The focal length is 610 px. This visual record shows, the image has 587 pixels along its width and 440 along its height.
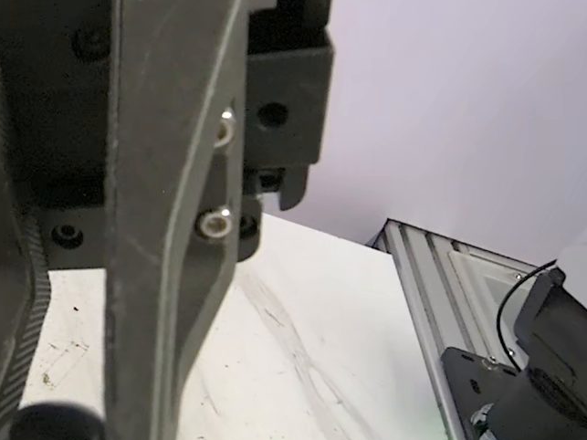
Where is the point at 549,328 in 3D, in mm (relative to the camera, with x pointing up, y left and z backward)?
(-69, -156, -502)

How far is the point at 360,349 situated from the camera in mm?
589

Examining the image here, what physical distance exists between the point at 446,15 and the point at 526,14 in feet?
0.222

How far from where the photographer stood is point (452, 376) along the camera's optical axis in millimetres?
604

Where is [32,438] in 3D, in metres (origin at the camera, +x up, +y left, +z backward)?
(-0.028, 0.034, -0.077)

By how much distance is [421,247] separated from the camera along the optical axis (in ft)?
2.616

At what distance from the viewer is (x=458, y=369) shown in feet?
2.019

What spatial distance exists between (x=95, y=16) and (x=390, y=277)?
62.7 cm

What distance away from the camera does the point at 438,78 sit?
0.750 meters

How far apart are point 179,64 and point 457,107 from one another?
0.697 metres

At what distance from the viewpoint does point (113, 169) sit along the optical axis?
0.090 meters

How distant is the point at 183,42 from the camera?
10.0cm

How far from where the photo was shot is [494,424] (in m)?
0.540

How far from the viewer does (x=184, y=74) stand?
3.85 inches

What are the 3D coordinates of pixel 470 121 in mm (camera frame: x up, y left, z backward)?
(96, -169, -778)
